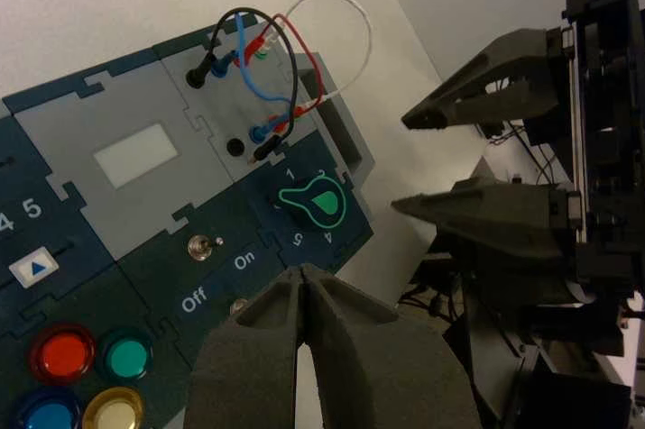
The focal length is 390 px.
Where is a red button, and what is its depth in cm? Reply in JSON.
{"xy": [61, 352], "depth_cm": 20.5}
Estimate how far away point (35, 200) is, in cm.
21.5
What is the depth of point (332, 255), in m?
0.33
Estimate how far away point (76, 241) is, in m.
0.22
